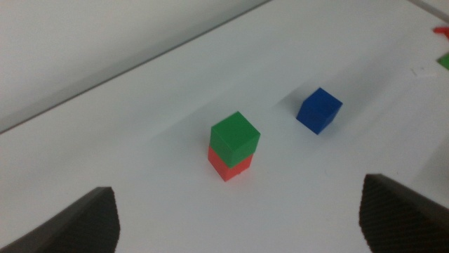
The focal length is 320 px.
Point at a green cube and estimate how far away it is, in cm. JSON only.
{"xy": [234, 134], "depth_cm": 43.8}
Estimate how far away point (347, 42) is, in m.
0.738
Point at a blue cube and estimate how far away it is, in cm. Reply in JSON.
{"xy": [320, 107], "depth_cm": 54.2}
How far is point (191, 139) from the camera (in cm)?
54.4
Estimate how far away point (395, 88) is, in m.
0.658
